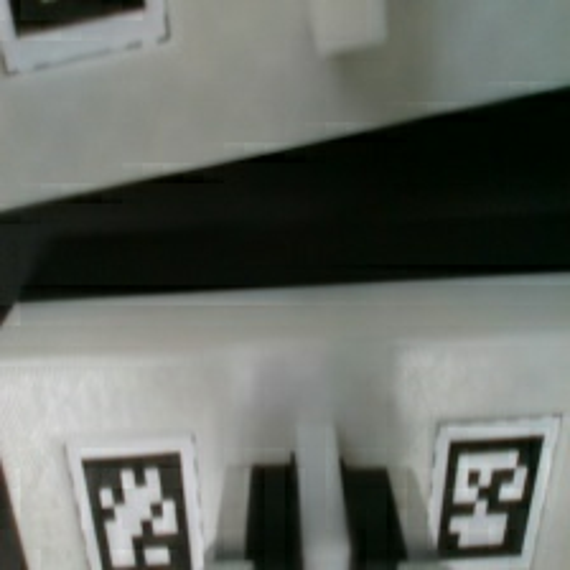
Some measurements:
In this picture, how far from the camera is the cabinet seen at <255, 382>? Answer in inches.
3
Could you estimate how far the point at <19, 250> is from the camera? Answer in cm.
8
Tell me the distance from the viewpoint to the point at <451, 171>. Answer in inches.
3
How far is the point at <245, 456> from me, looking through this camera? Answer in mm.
74
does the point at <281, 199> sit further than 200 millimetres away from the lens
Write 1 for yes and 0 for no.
0
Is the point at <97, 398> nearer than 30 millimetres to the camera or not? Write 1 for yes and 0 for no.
0
